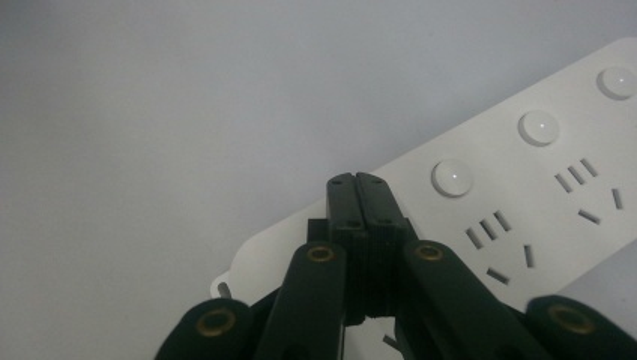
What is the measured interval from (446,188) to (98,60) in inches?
7.32

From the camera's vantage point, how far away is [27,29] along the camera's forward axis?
0.585 ft

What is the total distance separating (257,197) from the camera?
0.152 m

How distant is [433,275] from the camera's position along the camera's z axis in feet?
0.207

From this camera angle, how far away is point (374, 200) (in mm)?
84

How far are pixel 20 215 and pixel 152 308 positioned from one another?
7.6 cm

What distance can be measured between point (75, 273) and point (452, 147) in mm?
165

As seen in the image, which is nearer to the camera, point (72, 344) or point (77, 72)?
point (72, 344)

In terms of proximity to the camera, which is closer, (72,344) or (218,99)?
(72,344)

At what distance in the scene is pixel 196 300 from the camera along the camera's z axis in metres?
0.137

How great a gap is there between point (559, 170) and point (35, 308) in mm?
218

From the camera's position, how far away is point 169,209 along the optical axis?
0.149 meters

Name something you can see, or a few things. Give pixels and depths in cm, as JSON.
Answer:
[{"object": "strip", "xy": [528, 203], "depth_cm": 12.0}]

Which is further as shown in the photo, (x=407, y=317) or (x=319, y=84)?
(x=319, y=84)

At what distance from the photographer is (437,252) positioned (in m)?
0.070

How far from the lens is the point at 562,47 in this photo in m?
0.184

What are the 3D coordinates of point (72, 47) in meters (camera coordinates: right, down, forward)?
(-0.133, -0.072, 0.176)

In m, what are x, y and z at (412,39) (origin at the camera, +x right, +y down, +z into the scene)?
(0.053, -0.079, 0.183)
